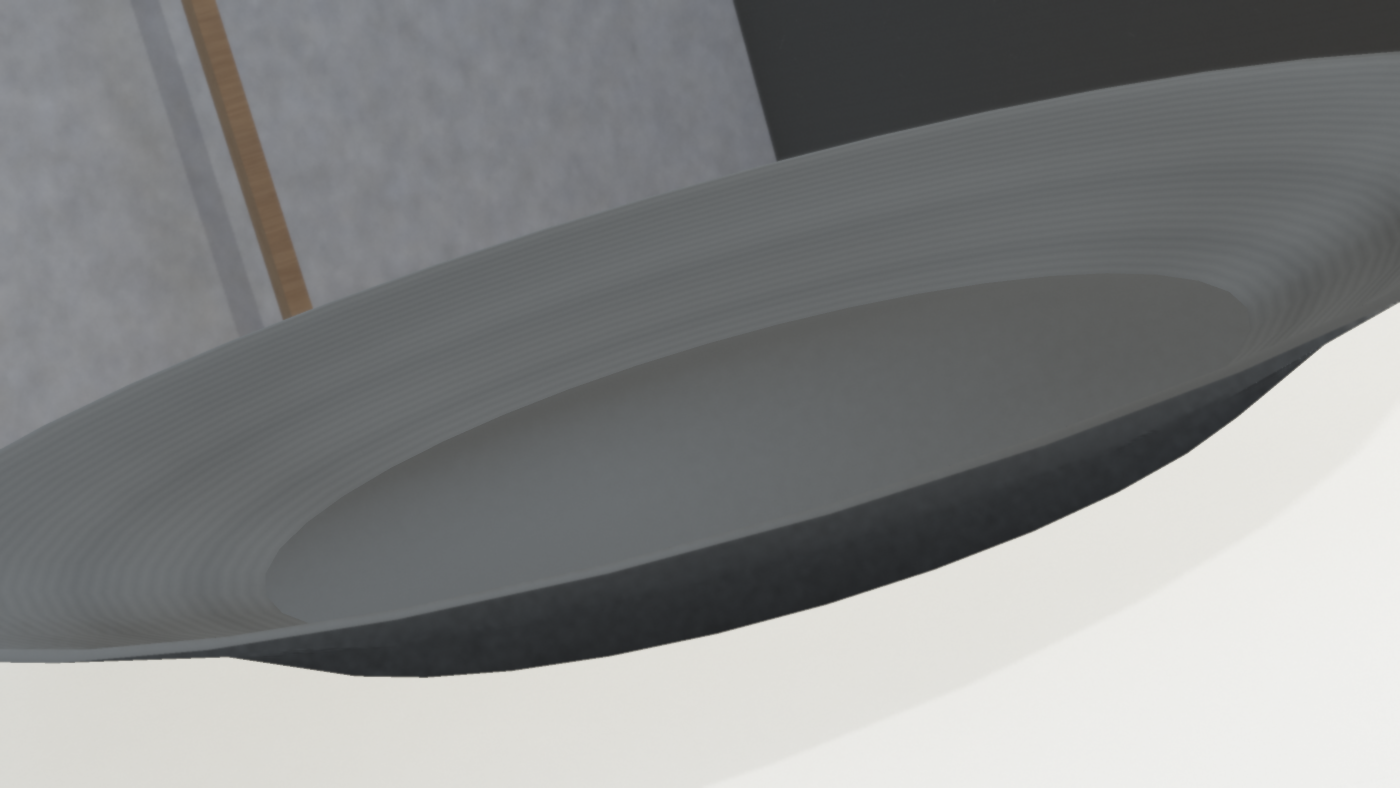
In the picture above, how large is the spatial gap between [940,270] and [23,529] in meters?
0.138

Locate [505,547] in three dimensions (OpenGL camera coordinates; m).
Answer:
(-0.023, -0.018, -0.310)

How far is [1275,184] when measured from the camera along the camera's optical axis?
356 millimetres

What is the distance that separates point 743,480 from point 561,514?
0.078 ft

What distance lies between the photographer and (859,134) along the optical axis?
4555mm

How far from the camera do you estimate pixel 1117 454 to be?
258 mm

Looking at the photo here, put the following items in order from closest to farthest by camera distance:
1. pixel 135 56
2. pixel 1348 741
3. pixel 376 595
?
pixel 1348 741, pixel 376 595, pixel 135 56

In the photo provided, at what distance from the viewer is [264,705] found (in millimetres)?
288

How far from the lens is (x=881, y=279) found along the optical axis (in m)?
0.394

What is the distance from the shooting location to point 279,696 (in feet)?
0.952

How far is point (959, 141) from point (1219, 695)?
0.212 m

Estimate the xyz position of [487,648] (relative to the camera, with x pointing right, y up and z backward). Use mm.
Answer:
(-21, -26, -263)

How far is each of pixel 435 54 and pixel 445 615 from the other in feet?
12.808

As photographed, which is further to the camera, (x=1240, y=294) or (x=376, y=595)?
(x=1240, y=294)

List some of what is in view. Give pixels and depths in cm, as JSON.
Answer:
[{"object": "plate", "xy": [720, 390], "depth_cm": 36.0}]

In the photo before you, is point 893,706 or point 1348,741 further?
point 893,706

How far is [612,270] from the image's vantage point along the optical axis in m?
0.417

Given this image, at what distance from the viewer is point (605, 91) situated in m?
4.362
